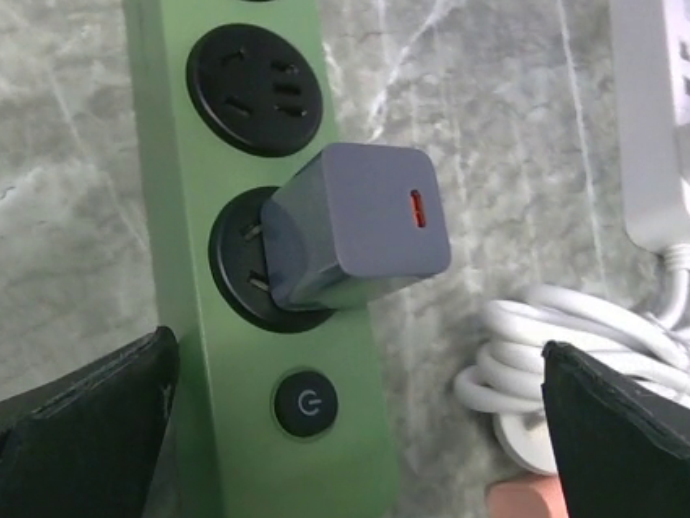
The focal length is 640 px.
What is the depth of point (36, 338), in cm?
14.8
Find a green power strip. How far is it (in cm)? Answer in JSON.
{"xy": [265, 491], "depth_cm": 13.9}
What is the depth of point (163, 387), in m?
0.140
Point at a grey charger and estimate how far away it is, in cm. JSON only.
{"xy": [356, 231], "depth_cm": 12.6}
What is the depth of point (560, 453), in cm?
13.3
